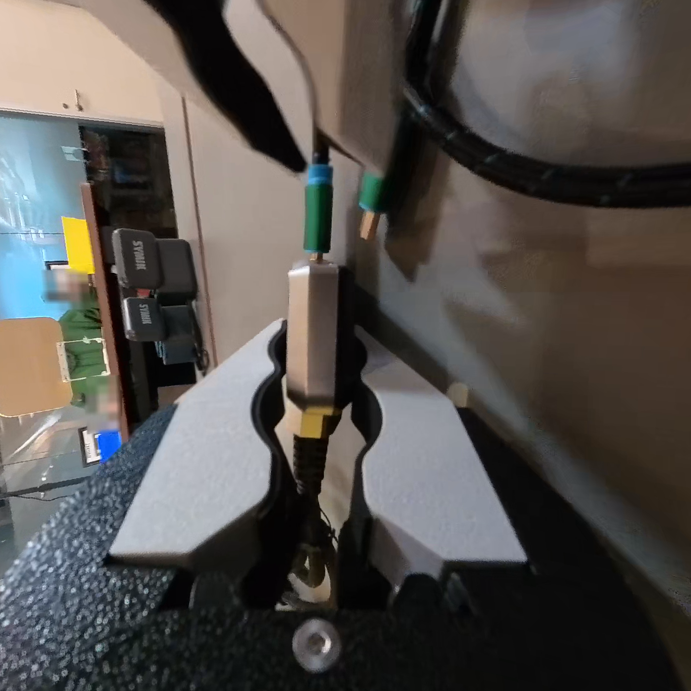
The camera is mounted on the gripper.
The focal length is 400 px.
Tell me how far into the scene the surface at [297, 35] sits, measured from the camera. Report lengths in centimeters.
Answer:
7.4 centimeters.
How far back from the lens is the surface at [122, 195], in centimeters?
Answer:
352.6 centimeters.
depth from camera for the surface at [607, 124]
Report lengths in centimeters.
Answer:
8.6 centimeters.
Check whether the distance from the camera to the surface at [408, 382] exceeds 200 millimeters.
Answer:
No.
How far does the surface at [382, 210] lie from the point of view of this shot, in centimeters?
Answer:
13.7 centimeters.
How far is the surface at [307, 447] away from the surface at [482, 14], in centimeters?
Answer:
12.5 centimeters.
